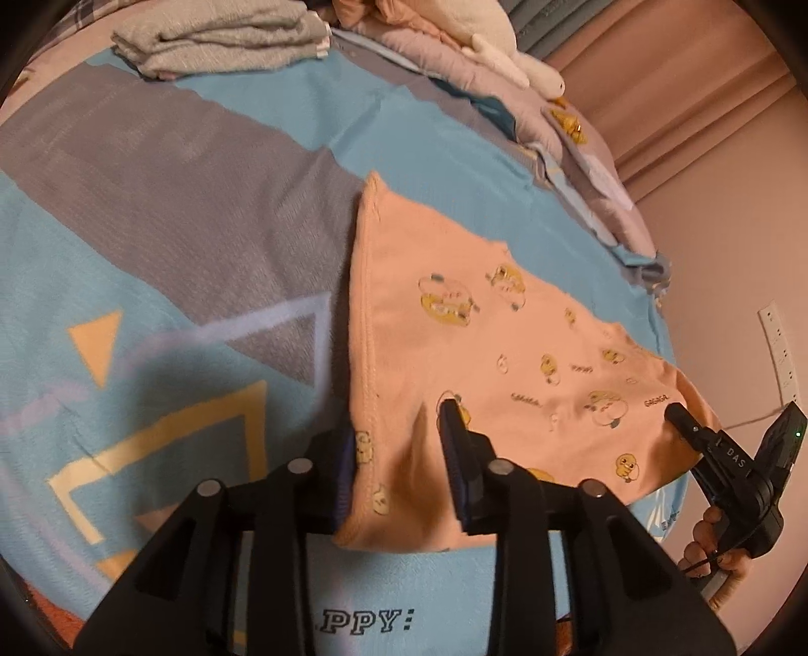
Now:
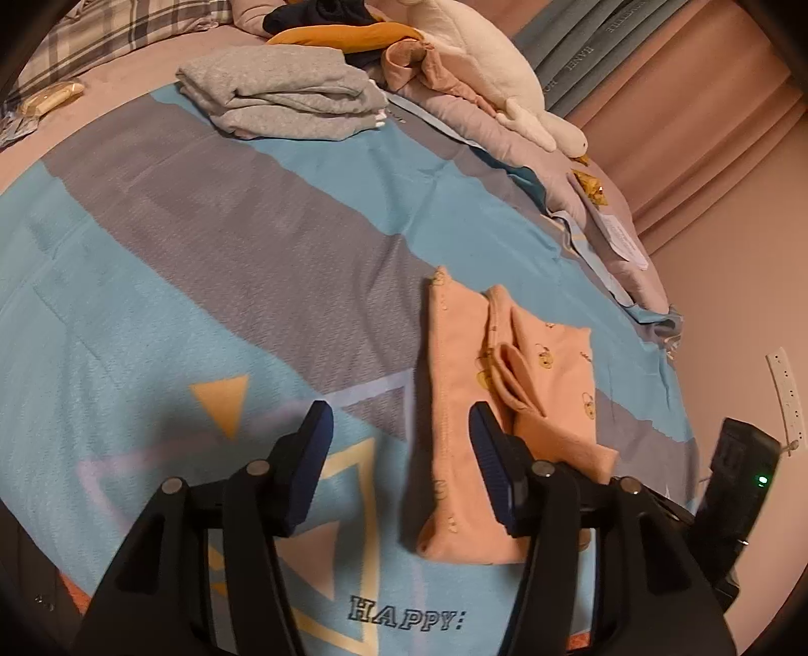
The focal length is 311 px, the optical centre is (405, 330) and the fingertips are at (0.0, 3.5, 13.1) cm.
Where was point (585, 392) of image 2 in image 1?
[564, 327]
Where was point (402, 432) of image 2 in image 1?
[309, 374]
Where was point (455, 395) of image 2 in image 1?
[382, 318]
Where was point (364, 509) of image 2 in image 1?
[250, 471]
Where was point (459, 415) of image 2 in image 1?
[389, 343]
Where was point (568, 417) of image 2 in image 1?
[541, 353]
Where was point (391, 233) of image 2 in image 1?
[315, 148]
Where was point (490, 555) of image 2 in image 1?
[435, 543]
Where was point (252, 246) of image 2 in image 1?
[151, 174]
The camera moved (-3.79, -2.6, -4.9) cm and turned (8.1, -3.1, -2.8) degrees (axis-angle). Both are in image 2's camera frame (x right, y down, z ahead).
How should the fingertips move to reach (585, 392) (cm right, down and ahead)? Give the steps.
Same point in image 1: (564, 327)
Lens distortion: too large to triangulate
Depth ≈ 27.0 cm
Right of the camera ≈ 18.1 cm
Down from the camera ≈ 6.3 cm
Offset = (right, down, depth) − fingertips = (18.1, 6.3, 27.0) − (0.0, 3.5, 13.1) = (18.1, 2.8, 13.9) cm
Between the fingers? no
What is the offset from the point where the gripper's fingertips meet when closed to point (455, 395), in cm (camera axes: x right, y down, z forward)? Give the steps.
Same point in image 1: (382, 318)
Lens distortion: small
With the camera's turn undone = (382, 318) rotated by (-8.1, 3.1, 2.8) degrees = (398, 361)
Parallax in x = 398 − 455 = -57 px
Pixels from centre = 398 − 405 = -7 px
Depth = (focal length × move right − pixels from centre × move ahead) ÷ parallax = (311 × (-3.79) − (-7) × (-4.9)) ÷ (-57) = (-1178.69 − 34.3) ÷ (-57) = -1212.99 ÷ (-57) = 21.3 cm
Right of the camera ≈ 3.5 cm
Down from the camera ≈ 4.6 cm
Offset = (right, down, depth) − fingertips = (3.5, 4.6, 21.3) − (0.0, 3.5, 13.1) = (3.5, 1.1, 8.2) cm
Between the fingers? no
